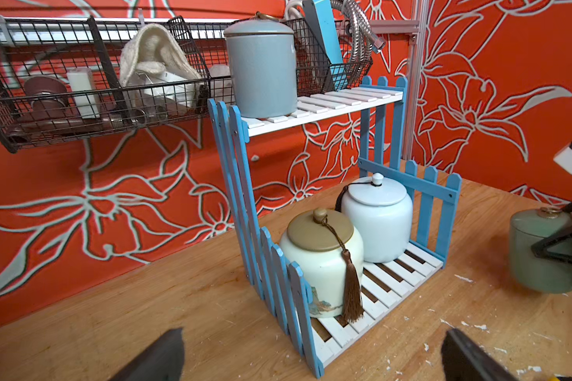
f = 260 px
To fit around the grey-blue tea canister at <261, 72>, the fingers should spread 7 centimeters.
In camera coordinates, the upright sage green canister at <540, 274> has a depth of 36 centimeters.
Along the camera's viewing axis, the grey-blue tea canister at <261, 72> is 28 centimeters out.
